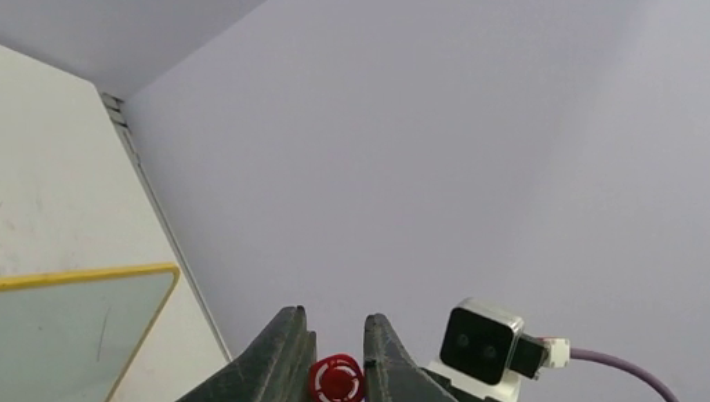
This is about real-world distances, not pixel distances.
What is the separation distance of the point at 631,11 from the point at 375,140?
40.6 cm

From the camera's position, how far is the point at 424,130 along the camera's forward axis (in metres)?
0.91

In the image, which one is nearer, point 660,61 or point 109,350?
point 109,350

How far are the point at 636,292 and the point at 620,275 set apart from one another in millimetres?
30

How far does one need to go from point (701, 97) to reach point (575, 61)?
0.576 feet

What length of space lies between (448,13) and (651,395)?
24.66 inches

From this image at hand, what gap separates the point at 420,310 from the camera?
87.2 cm

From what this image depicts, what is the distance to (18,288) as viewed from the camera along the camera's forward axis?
0.31m

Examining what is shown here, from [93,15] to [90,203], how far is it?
0.26 metres

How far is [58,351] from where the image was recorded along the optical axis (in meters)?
0.37

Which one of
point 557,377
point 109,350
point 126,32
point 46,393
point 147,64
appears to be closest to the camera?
point 46,393

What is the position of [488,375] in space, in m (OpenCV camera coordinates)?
(0.081, 0.105, 0.354)

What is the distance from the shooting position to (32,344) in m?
0.35

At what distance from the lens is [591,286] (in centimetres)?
82.7

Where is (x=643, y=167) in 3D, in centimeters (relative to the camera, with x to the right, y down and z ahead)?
(40.1, -4.5, 83.5)

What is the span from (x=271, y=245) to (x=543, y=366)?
638mm

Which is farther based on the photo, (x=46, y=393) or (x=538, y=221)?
(x=538, y=221)

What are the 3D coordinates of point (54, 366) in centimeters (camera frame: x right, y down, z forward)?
(-19.6, 10.8, 37.9)

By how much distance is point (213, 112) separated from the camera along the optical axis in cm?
99.9

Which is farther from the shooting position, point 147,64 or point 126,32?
point 147,64

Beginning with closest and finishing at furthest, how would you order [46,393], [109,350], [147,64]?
[46,393] < [109,350] < [147,64]

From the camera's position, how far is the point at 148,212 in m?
0.89

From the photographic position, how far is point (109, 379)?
1.515ft
